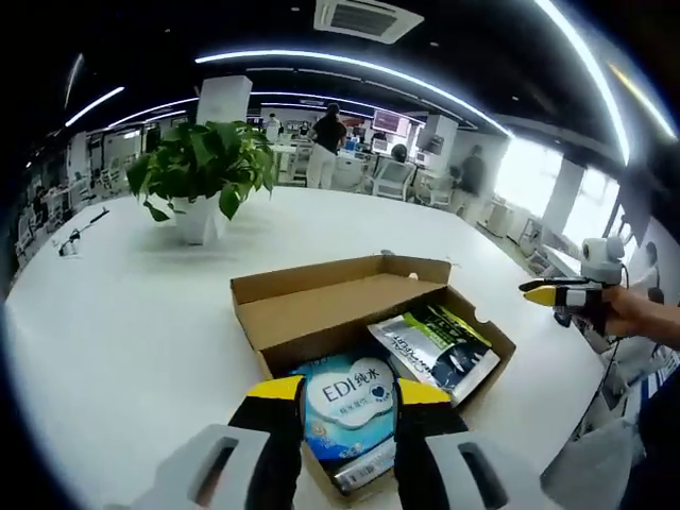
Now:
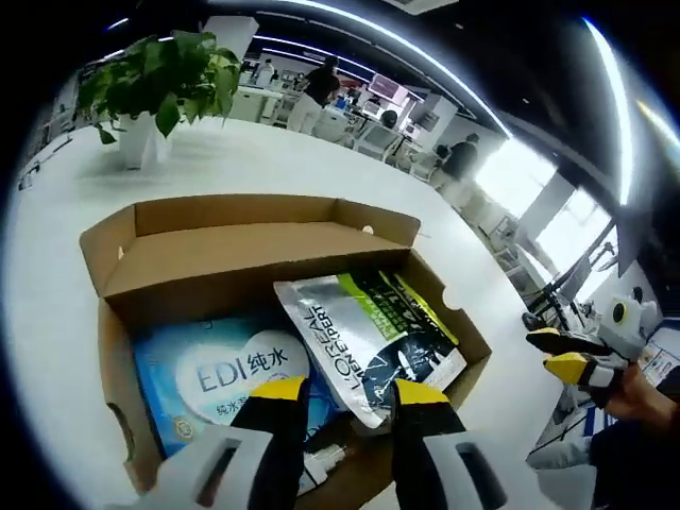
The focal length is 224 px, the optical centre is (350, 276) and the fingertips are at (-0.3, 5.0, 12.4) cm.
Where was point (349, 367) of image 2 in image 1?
[422, 367]
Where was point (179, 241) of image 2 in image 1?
[281, 307]
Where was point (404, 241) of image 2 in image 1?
[441, 280]
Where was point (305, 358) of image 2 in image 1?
[390, 372]
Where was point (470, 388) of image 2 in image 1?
[502, 371]
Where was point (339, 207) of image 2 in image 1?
[387, 262]
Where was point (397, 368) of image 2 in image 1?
[451, 365]
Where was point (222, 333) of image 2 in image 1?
[334, 363]
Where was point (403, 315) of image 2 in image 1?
[449, 333]
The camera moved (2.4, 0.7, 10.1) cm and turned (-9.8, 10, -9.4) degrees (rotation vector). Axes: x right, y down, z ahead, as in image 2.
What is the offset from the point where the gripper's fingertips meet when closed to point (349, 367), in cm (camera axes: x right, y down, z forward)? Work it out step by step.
In image 1: (422, 367)
Lens distortion: too large to triangulate
Estimated depth: about 13.4 cm
Right of the camera: about -0.1 cm
Down from the camera: about 5.7 cm
Offset = (right, down, depth) - fingertips = (-0.1, 5.7, 13.4) - (-0.3, 5.0, 12.4) = (0.2, 0.7, 1.0) cm
Would closing now pinch that exact spot? maybe
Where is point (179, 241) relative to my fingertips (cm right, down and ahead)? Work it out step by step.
In image 1: (281, 307)
Lens distortion: too large to triangulate
Estimated depth: about 16.5 cm
Right of the camera: about -16.3 cm
Down from the camera: about -3.4 cm
Offset = (right, down, depth) - fingertips = (-16.3, -3.4, 16.5) - (-0.3, 5.0, 12.4) = (-16.0, -8.4, 4.1) cm
Would closing now pinch that exact spot? no
